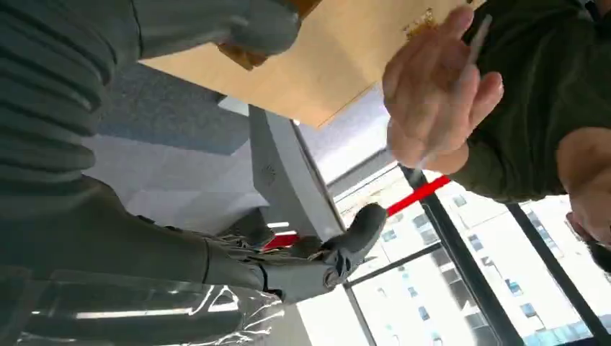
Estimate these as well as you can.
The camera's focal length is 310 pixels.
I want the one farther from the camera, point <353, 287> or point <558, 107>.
point <353, 287>
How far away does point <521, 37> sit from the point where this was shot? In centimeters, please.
66.2
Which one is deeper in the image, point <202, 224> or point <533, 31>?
point <202, 224>
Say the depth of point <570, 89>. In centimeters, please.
58.7
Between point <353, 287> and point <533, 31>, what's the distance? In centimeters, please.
323.0
